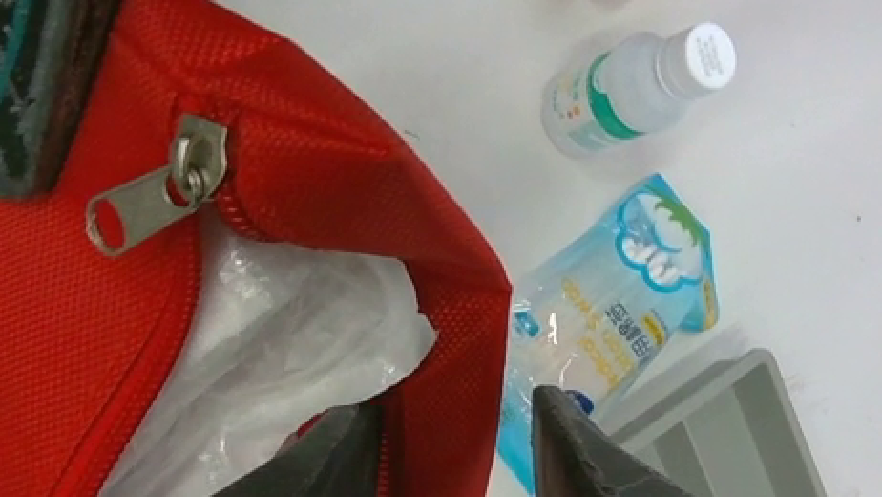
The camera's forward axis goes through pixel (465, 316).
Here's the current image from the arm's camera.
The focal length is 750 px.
What is the position of the white bottle in centimetres, measured from the camera along the axes x right, y down, z forward?

(7.7, -10.1, 33.1)

Find the red first-aid pouch in the camera frame (x right, y down, z forward) and report its coordinates in centimetres.

(-6.5, 0.5, 11.1)

